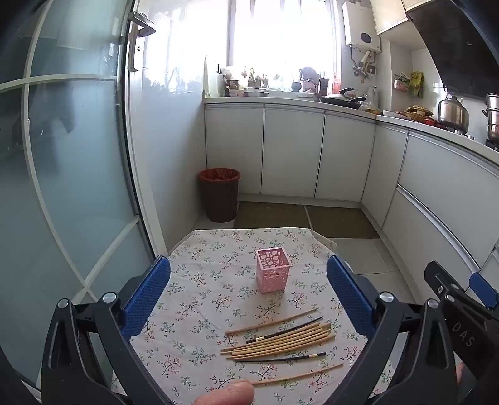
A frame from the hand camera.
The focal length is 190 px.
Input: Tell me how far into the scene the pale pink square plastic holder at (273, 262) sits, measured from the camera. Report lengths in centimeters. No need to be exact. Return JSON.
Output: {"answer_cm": 50}
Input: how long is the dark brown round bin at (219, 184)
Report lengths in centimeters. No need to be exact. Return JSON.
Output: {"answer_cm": 37}
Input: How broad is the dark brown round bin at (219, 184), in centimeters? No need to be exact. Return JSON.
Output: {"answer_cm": 23}
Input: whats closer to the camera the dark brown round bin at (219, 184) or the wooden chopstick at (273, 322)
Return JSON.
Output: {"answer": "wooden chopstick"}
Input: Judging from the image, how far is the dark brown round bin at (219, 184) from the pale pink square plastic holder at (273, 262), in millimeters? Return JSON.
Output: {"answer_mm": 700}
